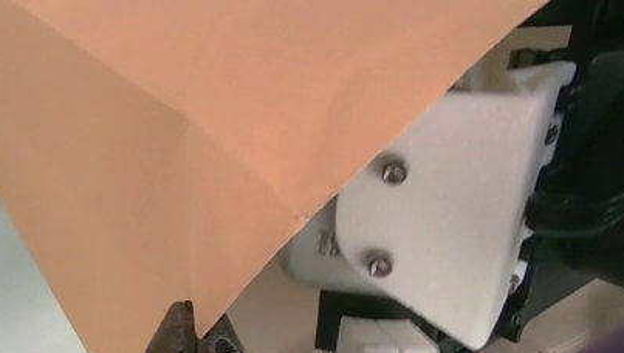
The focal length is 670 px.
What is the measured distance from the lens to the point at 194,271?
131 mm

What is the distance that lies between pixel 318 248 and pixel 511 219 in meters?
0.037

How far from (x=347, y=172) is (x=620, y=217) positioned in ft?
0.290

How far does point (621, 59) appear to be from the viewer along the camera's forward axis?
182 mm

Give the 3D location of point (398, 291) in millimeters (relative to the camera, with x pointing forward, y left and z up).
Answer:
(138, -17, -24)

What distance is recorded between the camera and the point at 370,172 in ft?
0.433

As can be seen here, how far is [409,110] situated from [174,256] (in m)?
0.055

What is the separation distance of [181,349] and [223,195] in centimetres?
3.0

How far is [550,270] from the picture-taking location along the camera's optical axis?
0.628 ft

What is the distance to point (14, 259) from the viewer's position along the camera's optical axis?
33.5 cm

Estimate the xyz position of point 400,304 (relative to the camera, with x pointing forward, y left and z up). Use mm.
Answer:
(143, -18, -27)

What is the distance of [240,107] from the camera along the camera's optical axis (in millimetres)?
128

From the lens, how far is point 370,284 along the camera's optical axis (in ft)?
0.466

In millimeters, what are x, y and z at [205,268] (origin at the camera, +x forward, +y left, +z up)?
(128, 21, -18)

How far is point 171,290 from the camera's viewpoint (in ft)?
0.458

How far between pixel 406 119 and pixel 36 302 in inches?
11.05

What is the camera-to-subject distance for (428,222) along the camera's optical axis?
0.437ft
